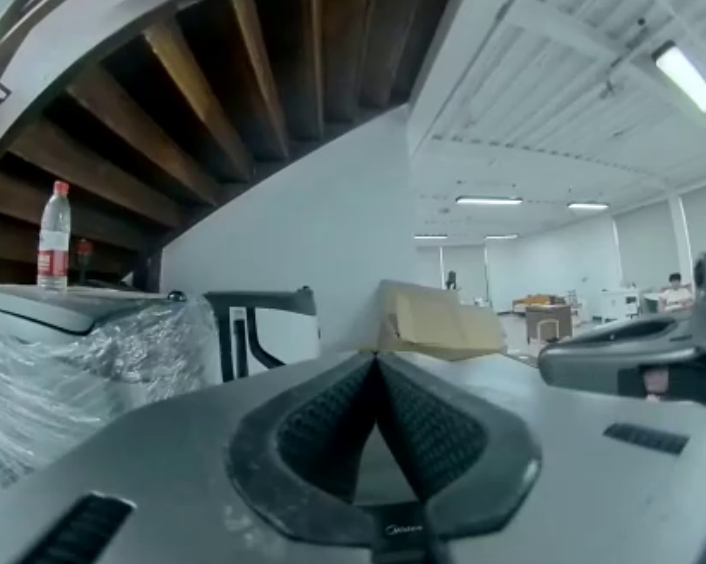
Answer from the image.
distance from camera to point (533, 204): 3.98 m.
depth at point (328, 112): 1.43 m.
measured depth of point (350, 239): 1.65 m.
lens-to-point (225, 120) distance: 0.99 m.
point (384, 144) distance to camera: 1.65 m.
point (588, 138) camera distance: 2.06 m.
